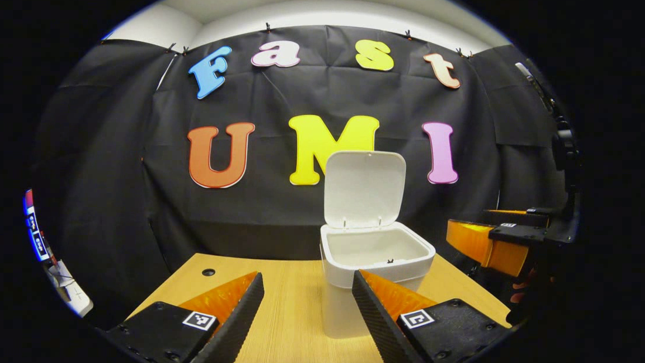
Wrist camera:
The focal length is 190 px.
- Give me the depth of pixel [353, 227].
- around 37.7 centimetres
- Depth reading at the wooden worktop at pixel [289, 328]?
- around 27.8 centimetres
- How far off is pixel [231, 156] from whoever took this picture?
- around 54.3 centimetres
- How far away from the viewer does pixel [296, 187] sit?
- around 56.5 centimetres
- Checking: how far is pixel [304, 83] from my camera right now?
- around 55.4 centimetres
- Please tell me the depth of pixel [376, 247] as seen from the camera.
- around 38.0 centimetres
